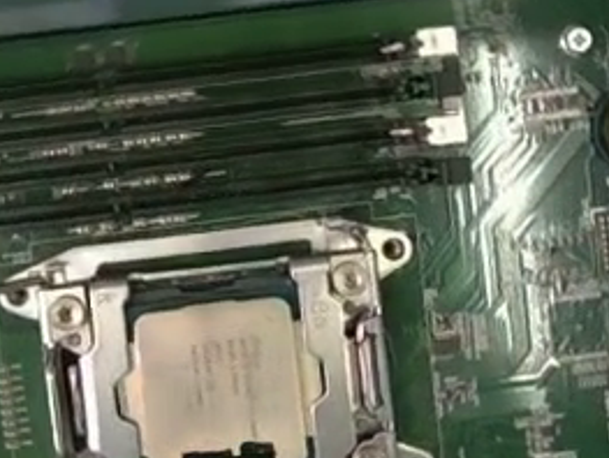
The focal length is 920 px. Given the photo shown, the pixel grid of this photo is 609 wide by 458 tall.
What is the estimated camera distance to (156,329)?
222 millimetres

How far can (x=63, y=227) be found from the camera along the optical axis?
223 mm

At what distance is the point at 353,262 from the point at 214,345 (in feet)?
0.129

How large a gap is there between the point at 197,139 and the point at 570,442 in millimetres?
122

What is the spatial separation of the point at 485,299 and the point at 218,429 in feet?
0.243

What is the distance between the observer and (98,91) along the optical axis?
0.719 feet

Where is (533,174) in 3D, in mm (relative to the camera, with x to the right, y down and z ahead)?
(57, -14, 240)

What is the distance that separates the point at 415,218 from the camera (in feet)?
0.775

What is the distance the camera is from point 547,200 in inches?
9.50

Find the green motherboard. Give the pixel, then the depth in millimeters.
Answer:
[554, 264], 244 millimeters

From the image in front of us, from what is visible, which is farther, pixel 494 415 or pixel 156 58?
pixel 494 415

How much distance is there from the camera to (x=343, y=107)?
22.8 cm

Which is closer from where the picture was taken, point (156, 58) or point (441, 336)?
point (156, 58)

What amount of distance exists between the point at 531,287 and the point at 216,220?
0.081 meters

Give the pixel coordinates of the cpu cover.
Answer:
(72,378)

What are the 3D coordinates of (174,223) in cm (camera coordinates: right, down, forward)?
(-3.2, -0.2, 22.7)

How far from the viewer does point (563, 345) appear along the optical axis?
0.246m

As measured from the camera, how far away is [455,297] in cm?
24.0
